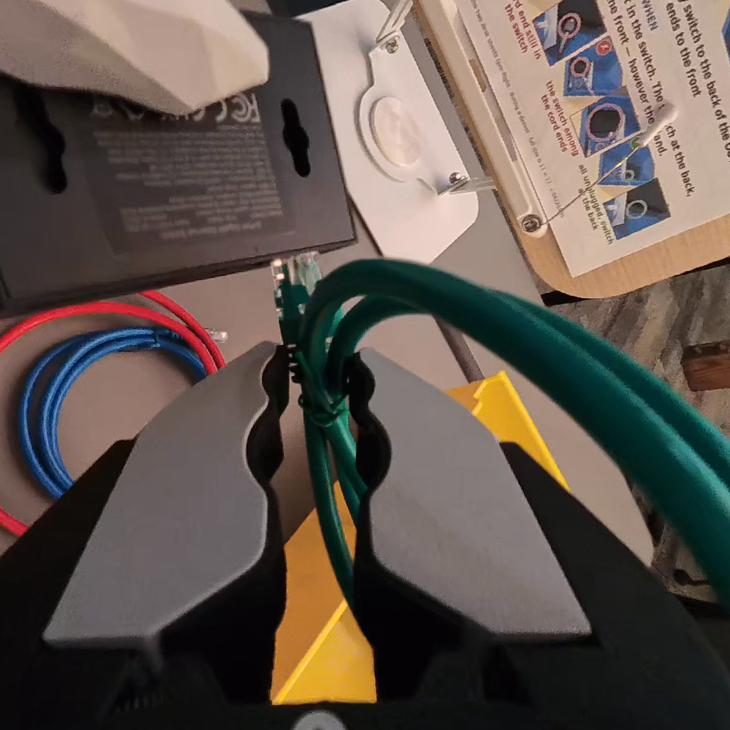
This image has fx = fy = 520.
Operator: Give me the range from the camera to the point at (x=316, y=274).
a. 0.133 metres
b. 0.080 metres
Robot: a
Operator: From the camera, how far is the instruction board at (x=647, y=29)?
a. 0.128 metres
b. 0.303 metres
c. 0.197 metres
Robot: b
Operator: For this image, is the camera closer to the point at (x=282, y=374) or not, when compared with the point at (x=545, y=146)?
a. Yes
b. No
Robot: a
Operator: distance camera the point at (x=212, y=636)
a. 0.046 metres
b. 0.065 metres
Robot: b
